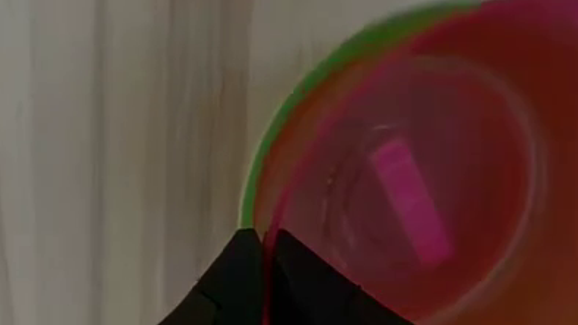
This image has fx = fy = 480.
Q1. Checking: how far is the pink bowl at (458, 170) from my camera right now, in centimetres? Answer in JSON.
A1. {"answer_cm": 14.8}

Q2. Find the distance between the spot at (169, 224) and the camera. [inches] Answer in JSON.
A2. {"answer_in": 6.4}

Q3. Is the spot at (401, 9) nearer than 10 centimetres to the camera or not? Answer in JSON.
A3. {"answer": false}

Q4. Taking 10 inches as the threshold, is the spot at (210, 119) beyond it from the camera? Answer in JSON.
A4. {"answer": false}

